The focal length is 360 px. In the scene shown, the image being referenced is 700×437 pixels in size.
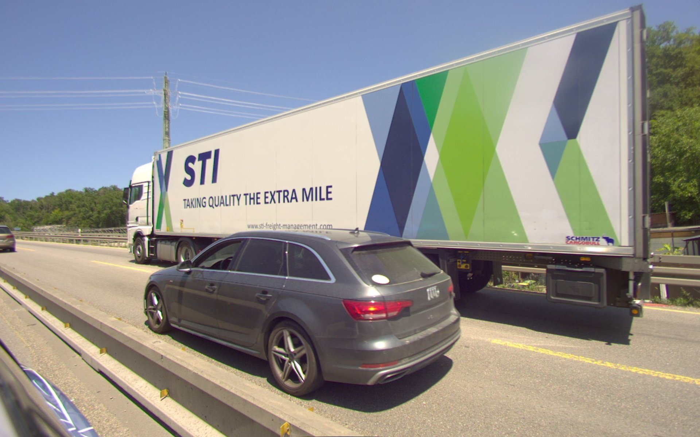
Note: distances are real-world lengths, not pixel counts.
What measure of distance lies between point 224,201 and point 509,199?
24.1 feet

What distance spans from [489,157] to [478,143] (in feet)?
0.80

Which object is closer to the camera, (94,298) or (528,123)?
(528,123)

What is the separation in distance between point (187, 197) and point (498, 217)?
367 inches

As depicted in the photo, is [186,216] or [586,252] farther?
[186,216]

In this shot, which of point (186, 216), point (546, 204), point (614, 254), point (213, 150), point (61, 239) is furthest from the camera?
point (61, 239)

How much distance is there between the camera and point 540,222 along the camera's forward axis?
4.88m

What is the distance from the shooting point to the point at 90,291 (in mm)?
8480

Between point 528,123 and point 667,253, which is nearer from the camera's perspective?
point 667,253

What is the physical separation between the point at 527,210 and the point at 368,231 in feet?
9.15

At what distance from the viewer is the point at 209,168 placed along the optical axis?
410 inches

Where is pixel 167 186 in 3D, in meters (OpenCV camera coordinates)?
(-6.07, -1.03, 12.47)

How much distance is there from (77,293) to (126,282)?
5.76ft

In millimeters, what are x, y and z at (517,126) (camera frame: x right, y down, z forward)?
(2399, -1226, 5059)

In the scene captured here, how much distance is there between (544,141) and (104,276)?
12303 mm

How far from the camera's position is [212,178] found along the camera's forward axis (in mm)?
10307

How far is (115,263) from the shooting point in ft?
50.9

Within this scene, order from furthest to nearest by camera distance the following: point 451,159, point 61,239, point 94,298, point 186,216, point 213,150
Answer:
point 61,239 > point 186,216 > point 213,150 > point 94,298 > point 451,159

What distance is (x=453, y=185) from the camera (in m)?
5.65

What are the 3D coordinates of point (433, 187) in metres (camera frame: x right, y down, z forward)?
(1.42, -0.46, 5.82)

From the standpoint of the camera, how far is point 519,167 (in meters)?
5.01

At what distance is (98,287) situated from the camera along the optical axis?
915 cm

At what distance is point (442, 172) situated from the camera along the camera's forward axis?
578 centimetres
